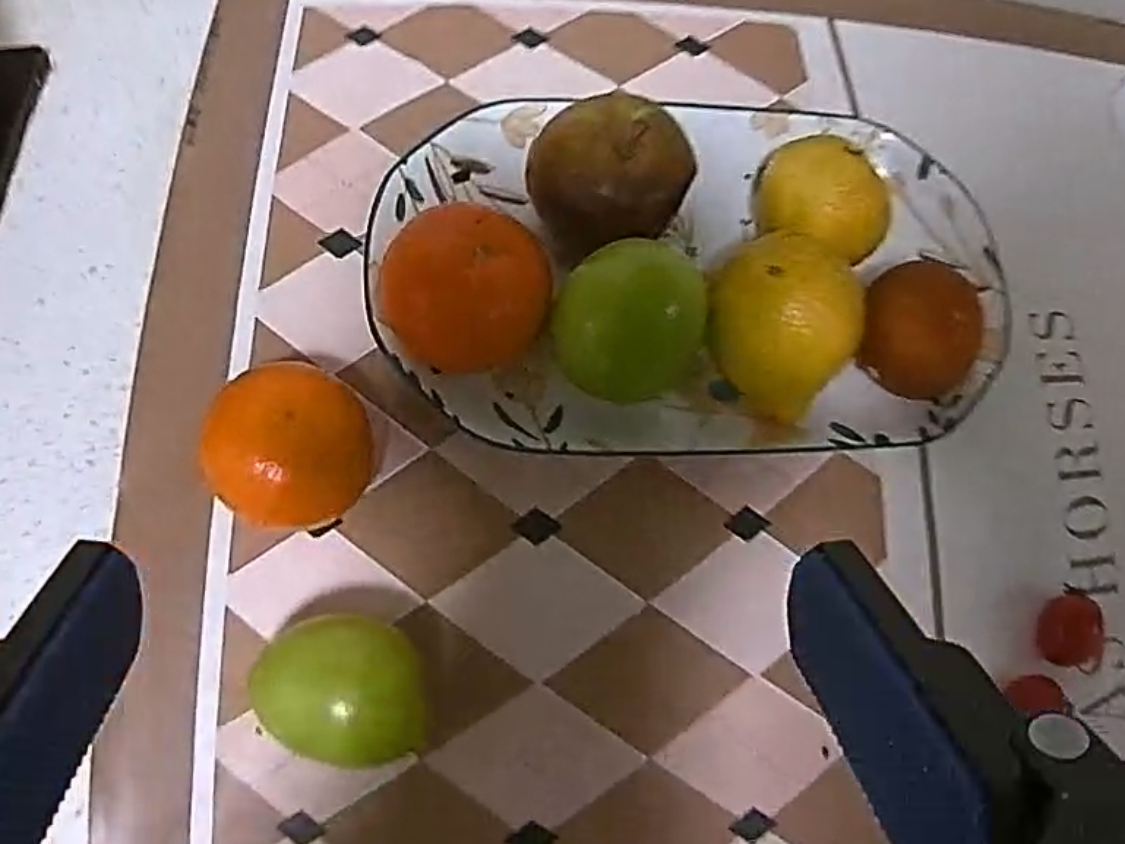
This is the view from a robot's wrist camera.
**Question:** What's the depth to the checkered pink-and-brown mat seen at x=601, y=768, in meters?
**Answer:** 0.292 m

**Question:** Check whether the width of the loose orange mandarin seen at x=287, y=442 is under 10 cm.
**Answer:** Yes

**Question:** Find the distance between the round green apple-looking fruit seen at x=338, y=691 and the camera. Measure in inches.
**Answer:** 10.4 in

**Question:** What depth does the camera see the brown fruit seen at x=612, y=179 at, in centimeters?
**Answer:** 32.8 cm

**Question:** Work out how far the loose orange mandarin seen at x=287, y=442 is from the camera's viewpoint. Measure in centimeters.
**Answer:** 29.8 cm

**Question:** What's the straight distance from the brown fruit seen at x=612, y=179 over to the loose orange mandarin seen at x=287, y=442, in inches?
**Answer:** 5.9 in

